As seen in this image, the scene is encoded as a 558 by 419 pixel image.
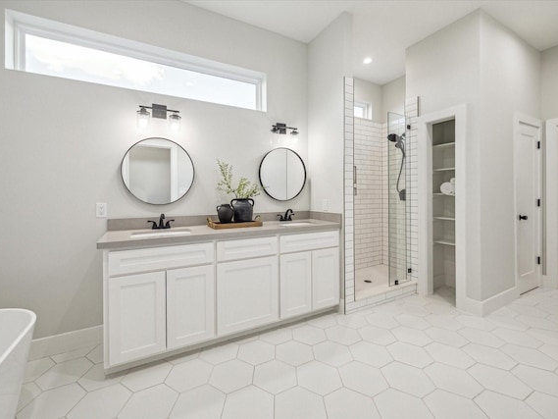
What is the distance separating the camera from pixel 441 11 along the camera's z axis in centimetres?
283

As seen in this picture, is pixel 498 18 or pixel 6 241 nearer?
pixel 6 241

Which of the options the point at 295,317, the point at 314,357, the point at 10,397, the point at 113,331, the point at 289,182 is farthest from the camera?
the point at 289,182

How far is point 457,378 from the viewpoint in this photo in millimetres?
1818

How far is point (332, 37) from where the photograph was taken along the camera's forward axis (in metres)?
2.90

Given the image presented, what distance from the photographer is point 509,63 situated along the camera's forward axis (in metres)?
3.17

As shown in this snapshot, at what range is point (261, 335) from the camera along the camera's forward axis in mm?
2374

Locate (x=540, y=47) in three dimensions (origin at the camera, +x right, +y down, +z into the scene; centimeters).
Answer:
(341, -211, 360)

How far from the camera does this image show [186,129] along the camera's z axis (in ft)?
8.33

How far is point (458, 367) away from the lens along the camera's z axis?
1.93 meters

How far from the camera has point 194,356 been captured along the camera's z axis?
2.04m

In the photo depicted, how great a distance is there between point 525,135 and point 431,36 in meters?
1.71

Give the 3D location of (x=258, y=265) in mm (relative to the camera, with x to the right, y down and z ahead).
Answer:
(-187, 489, 2303)

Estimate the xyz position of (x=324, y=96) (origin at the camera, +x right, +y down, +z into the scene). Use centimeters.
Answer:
(50, -128, 302)

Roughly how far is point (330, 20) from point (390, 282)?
306cm

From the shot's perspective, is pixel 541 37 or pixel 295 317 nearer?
pixel 295 317

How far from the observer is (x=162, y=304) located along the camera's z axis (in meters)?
1.87

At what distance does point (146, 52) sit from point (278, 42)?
1.45 meters

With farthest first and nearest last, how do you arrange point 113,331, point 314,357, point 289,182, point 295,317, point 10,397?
1. point 289,182
2. point 295,317
3. point 314,357
4. point 113,331
5. point 10,397

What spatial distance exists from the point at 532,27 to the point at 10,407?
556 cm

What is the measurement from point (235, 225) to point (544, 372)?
249 cm

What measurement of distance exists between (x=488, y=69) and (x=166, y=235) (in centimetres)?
362
